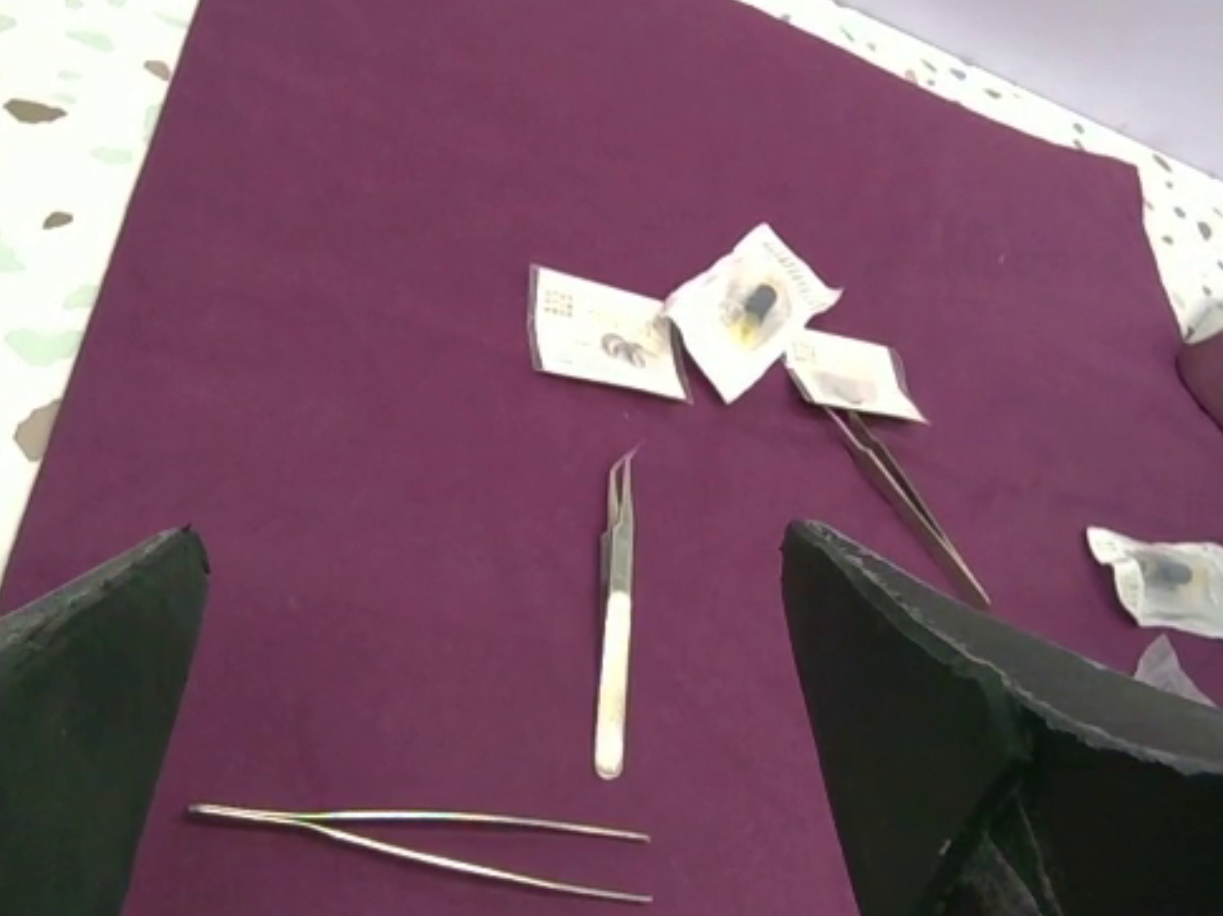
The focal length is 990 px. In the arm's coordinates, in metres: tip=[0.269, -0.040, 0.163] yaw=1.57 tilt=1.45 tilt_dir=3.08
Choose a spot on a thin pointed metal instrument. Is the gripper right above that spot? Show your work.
Thin pointed metal instrument: pixel (306, 821)
Going straight down, the gripper lands at: (277, 760)
Offset right in the picture ≈ 0.010 m
Offset up in the picture ≈ -0.014 m
Picture right, in the arm's axes = (cos(yaw), sin(yaw)) = (cos(1.57), sin(1.57)) = (0.001, 1.000)
Picture up, in the arm's axes = (-sin(yaw), cos(yaw)) = (-1.000, 0.001)
Move = offset right × picture right + offset up × picture up = 0.010 × (0.001, 1.000) + (-0.014) × (-1.000, 0.001) = (0.014, 0.010) m
New position = tip + move = (0.269, -0.040) + (0.014, 0.010) = (0.283, -0.030) m
Distance to move = √(0.014² + 0.010²) = 0.017 m
Lined up (within 0.02 m)? 0.017 < 0.02, so yes
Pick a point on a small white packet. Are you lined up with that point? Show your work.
Small white packet: pixel (737, 316)
Going straight down, the gripper lands at: (277, 760)
Offset right in the picture ≈ 0.172 m
Offset up in the picture ≈ 0.201 m
Picture right, in the arm's axes = (cos(yaw), sin(yaw)) = (cos(1.57), sin(1.57)) = (0.001, 1.000)
Picture up, in the arm's axes = (-sin(yaw), cos(yaw)) = (-1.000, 0.001)
Move = offset right × picture right + offset up × picture up = 0.172 × (0.001, 1.000) + 0.201 × (-1.000, 0.001) = (-0.201, 0.172) m
New position = tip + move = (0.269, -0.040) + (-0.201, 0.172) = (0.068, 0.132) m
Distance to move = √((-0.201)² + 0.172²) = 0.265 m
Lined up (within 0.02 m)? 0.265 ≥ 0.02, so no
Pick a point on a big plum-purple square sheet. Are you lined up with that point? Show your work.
Big plum-purple square sheet: pixel (440, 92)
Going straight down, the gripper lands at: (277, 760)
Offset right in the picture ≈ 0.031 m
Offset up in the picture ≈ 0.284 m
Picture right, in the arm's axes = (cos(yaw), sin(yaw)) = (cos(1.57), sin(1.57)) = (0.001, 1.000)
Picture up, in the arm's axes = (-sin(yaw), cos(yaw)) = (-1.000, 0.001)
Move = offset right × picture right + offset up × picture up = 0.031 × (0.001, 1.000) + 0.284 × (-1.000, 0.001) = (-0.284, 0.031) m
New position = tip + move = (0.269, -0.040) + (-0.284, 0.031) = (-0.015, -0.009) m
Distance to move = √((-0.284)² + 0.031²) = 0.286 m
Lined up (within 0.02 m)? 0.286 ≥ 0.02, so no
